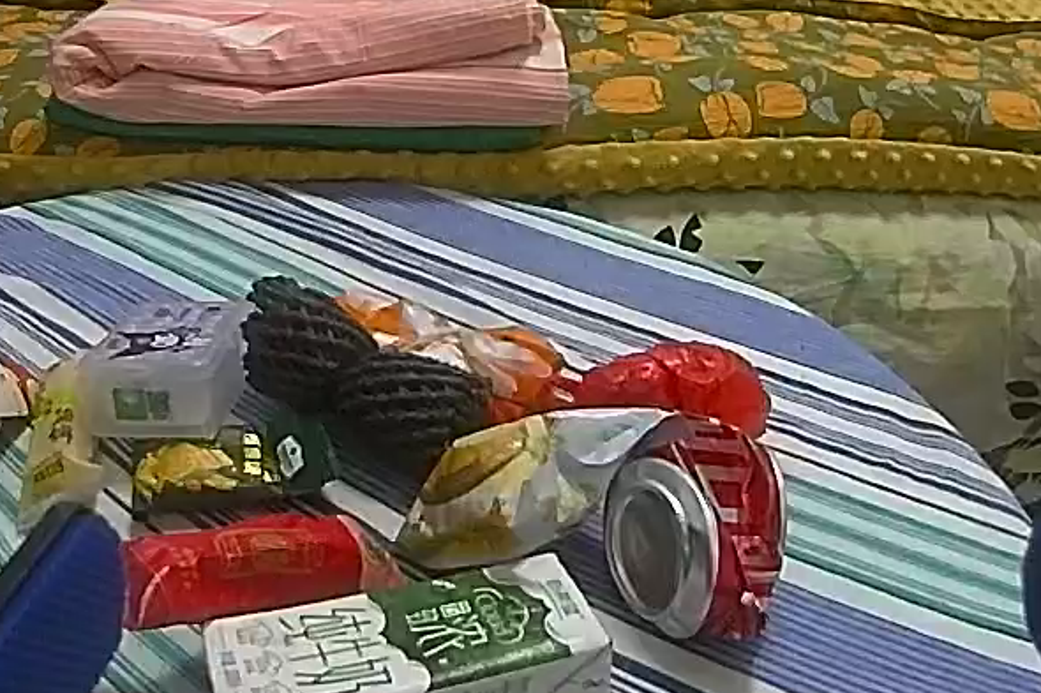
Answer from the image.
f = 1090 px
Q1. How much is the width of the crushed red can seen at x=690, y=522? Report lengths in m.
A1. 0.06

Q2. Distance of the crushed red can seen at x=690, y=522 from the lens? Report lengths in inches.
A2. 14

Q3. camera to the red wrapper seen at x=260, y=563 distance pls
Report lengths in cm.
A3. 33

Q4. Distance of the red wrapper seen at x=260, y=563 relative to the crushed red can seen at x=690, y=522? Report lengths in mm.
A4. 142

